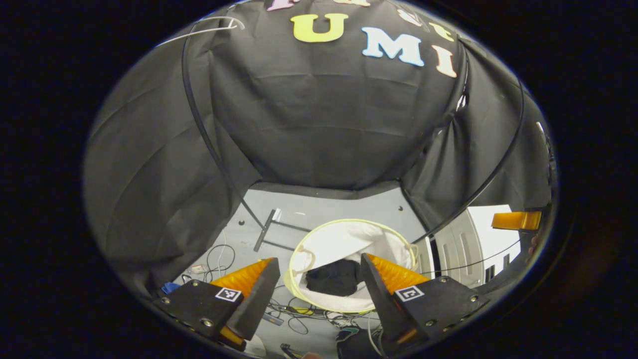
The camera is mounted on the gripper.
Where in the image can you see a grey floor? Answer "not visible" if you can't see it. <339, 207>
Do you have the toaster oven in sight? nope
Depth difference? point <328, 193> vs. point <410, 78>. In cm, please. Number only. 56.0
